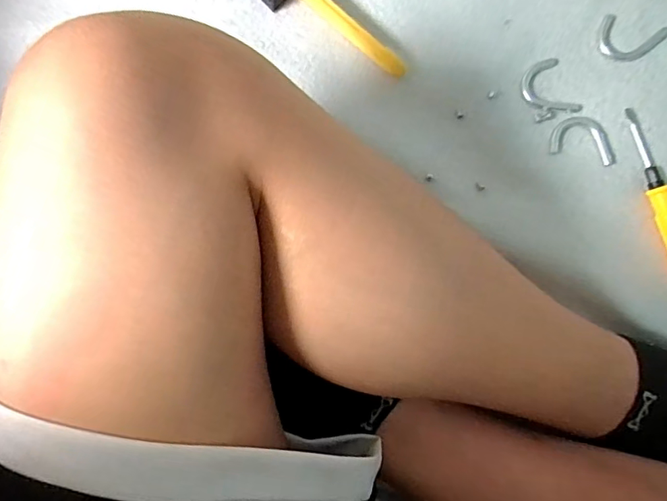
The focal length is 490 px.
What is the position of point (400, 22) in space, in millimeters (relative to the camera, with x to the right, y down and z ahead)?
(52, -176, 375)

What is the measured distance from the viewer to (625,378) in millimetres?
299

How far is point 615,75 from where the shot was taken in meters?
0.366

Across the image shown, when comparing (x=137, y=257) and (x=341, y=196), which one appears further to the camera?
(x=341, y=196)

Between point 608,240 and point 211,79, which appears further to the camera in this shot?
point 608,240

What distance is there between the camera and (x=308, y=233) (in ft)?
0.738

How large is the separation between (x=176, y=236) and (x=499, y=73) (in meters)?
0.287

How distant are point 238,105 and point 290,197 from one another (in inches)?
1.78

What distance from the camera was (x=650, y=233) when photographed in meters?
0.352

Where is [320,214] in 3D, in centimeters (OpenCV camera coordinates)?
(-0.6, -1.7, 22.5)

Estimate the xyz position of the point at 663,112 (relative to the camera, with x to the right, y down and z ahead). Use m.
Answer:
(0.247, -0.103, 0.365)

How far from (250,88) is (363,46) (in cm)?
19.5

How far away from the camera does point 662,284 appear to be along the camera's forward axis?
35.2cm

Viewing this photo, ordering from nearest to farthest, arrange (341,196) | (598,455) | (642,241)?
(341,196) < (598,455) < (642,241)

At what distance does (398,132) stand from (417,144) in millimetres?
17

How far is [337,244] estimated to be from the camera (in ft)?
0.747

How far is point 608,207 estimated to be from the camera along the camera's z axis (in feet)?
1.177

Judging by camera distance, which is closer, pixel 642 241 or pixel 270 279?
pixel 270 279

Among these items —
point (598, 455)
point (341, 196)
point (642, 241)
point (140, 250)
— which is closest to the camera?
point (140, 250)

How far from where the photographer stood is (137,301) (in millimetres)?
197

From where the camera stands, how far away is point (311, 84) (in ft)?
1.211

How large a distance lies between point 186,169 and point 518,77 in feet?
0.929

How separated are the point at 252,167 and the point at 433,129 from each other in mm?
199
